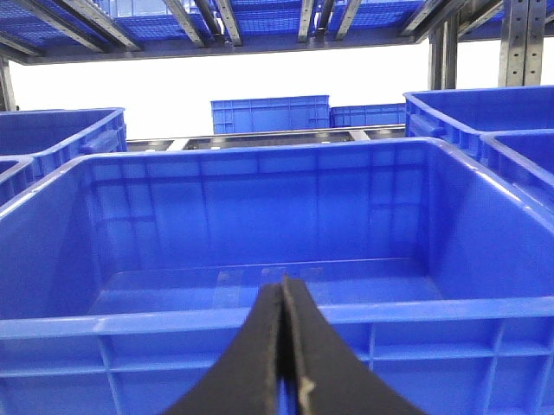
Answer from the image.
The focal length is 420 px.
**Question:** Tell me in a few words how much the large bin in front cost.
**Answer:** Can't tell from the photo.

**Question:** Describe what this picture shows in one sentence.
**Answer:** A dark gripper points toward a large, empty blue plastic bin, with more blue bins and metal racking around it.

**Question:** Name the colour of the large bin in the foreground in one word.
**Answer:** Blue

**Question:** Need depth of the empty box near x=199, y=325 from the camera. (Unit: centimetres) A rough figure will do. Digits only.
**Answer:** 21

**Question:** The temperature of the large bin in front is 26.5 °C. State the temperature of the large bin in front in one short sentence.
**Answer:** The large bin in front is at 26.5 °C.

